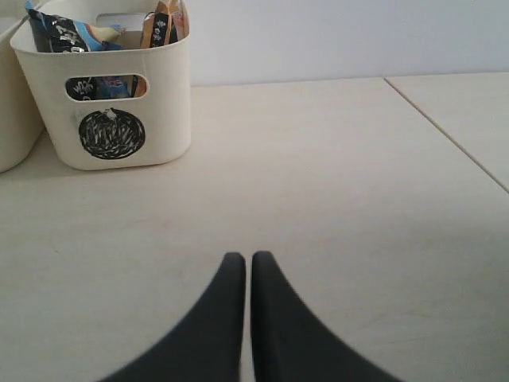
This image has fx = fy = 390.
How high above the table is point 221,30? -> About 9.1 centimeters.
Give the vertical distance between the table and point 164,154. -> About 1.6 centimeters.
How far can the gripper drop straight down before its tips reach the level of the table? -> About 17.0 centimeters.
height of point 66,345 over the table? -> About 0.0 centimeters.
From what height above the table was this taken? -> About 26.6 centimeters.
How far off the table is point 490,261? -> About 0.0 centimeters.
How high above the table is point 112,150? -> About 3.2 centimeters.
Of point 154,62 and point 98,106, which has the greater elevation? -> Point 154,62.
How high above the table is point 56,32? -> About 13.2 centimeters.
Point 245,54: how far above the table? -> About 5.2 centimeters.
